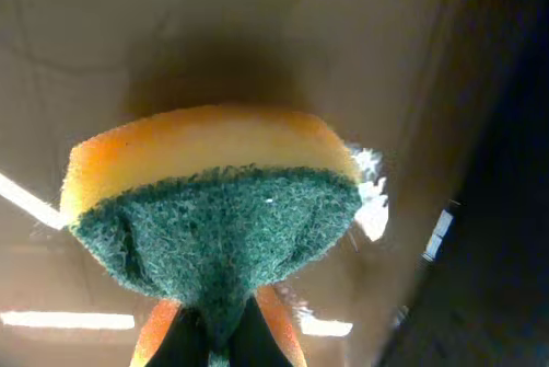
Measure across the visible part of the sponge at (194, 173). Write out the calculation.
True size ~ 4.6 cm
Opposite edges: (145, 118), (286, 276)
Apparent size = sqrt((286 - 145)**2 + (276 - 118)**2) = 212 px
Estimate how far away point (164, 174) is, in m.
0.063
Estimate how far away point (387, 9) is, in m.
0.072
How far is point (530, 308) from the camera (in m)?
0.074
